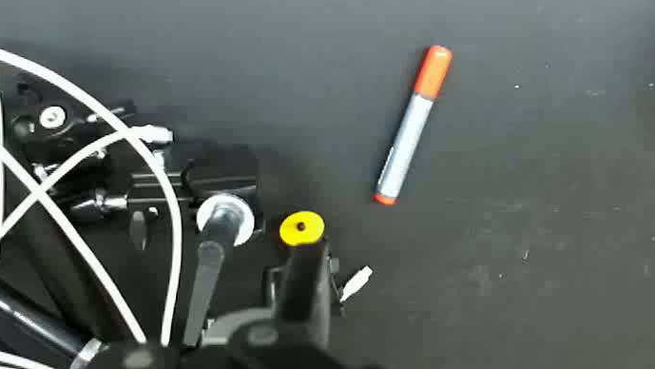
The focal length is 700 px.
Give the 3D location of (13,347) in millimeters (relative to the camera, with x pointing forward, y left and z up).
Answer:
(471, 202, -106)

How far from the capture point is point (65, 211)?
0.485 meters

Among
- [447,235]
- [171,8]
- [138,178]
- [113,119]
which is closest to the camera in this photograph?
[113,119]

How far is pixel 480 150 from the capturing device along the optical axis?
570 mm

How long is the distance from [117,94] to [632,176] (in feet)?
1.423

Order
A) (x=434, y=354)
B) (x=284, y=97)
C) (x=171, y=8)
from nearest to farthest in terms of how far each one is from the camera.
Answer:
(x=171, y=8) < (x=284, y=97) < (x=434, y=354)

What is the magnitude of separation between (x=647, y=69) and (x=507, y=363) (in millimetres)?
305

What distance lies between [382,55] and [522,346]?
32.4 centimetres

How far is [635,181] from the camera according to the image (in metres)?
0.604

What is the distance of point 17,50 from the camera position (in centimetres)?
49.2

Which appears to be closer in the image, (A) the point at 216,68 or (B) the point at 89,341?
(B) the point at 89,341

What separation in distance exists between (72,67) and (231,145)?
0.395 ft

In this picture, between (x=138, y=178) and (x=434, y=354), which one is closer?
(x=138, y=178)

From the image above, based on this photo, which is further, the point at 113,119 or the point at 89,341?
the point at 89,341

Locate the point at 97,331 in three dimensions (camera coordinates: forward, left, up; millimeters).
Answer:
(485, 154, -99)

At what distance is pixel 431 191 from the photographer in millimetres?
579

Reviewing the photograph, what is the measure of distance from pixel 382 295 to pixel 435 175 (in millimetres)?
120

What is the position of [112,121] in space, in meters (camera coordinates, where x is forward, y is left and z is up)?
(0.415, 0.123, 0.036)

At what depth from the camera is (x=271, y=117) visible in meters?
0.533

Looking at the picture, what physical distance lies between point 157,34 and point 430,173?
0.235m

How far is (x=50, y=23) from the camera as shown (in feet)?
1.598

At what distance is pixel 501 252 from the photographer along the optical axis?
2.014 ft

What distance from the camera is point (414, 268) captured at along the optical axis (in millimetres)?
607
